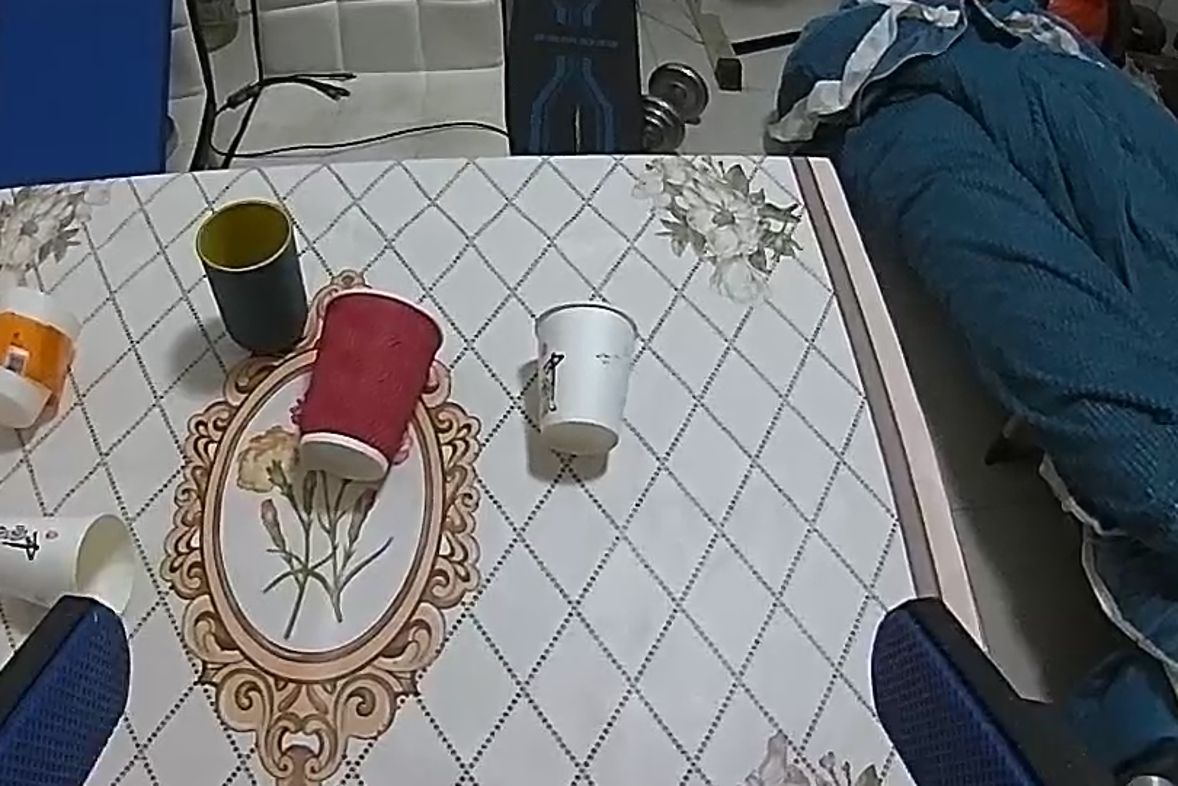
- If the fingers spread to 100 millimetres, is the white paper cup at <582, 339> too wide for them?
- no
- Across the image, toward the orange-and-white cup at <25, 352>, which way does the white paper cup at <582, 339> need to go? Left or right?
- left
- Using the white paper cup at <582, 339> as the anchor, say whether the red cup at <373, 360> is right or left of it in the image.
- left
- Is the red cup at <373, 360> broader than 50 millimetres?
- yes
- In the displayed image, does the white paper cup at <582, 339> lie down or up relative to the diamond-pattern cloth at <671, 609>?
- up
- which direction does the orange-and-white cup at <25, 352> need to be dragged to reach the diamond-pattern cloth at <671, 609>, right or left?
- right
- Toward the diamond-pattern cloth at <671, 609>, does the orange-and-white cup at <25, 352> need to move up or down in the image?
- down
